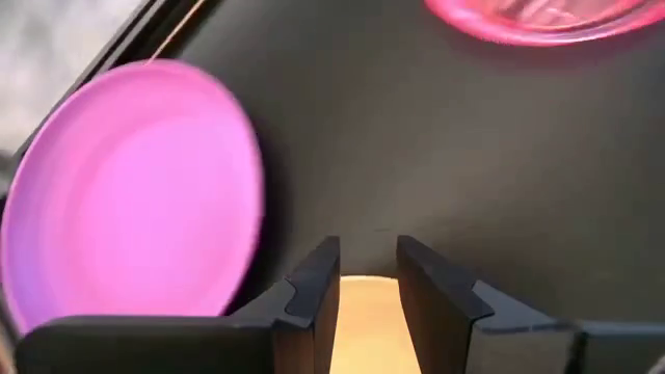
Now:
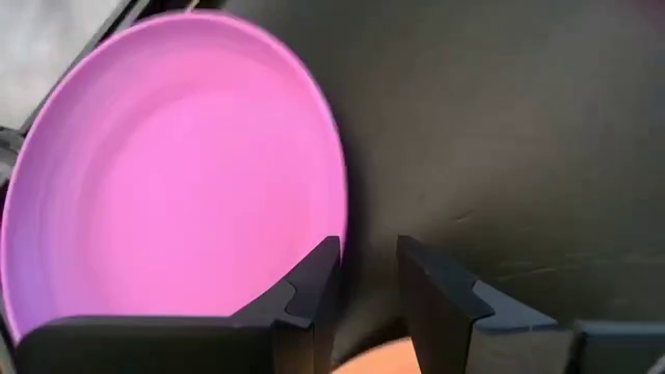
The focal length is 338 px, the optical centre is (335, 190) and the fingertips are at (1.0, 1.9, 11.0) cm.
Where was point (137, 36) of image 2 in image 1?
[110, 83]
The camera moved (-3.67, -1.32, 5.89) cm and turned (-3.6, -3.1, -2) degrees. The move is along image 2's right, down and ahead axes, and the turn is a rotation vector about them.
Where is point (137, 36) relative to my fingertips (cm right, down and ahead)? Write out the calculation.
Match in image 1: (110, 83)
Lens distortion: small
With the camera's turn undone = (110, 83) rotated by (3.6, 3.1, 2) degrees = (135, 56)
Disparity in y = 56 - 36 = 20 px
Pixels from centre = 56 - 190 = -134 px
Depth = (focal length · move down - pixels from centre · move ahead) / disparity = (338 · (-1.32) - (-134) · 5.89) / 20 = (-446.16 - (-789.26)) / 20 = 343.1 / 20 = 17.2 cm
Right of the camera ≈ -10.3 cm
Down from the camera ≈ -7.9 cm
Offset = (right, down, depth) - fingertips = (-10.3, -7.9, 17.2) - (1.0, 1.9, 11.0) = (-11.3, -9.8, 6.2) cm
Between the fingers? no
